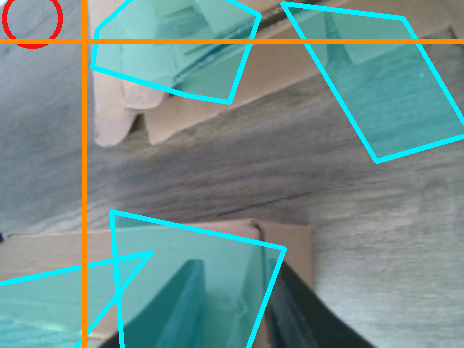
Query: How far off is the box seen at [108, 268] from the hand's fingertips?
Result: It's 0.065m.
